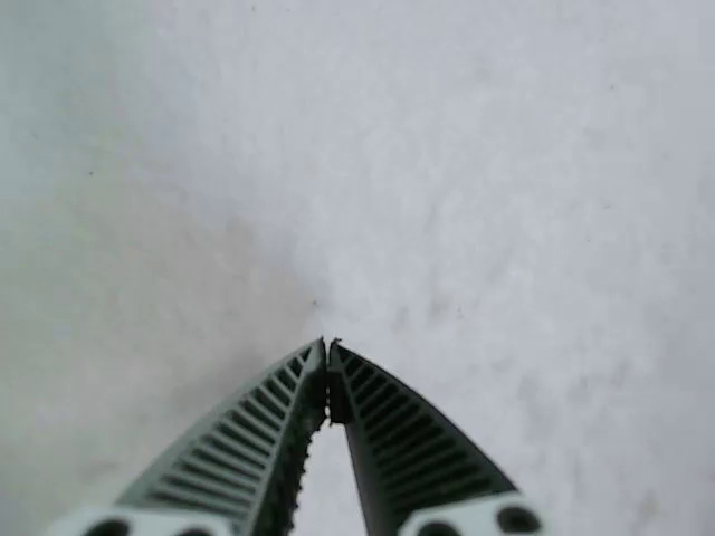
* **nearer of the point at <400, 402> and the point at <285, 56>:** the point at <400, 402>
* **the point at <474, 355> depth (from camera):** 14.1 centimetres
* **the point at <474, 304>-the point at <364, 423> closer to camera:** the point at <364, 423>
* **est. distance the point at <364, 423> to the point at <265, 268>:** 5.8 centimetres
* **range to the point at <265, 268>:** 14.0 centimetres
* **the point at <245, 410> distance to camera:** 10.0 centimetres
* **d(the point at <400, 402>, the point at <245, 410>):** 3.1 centimetres
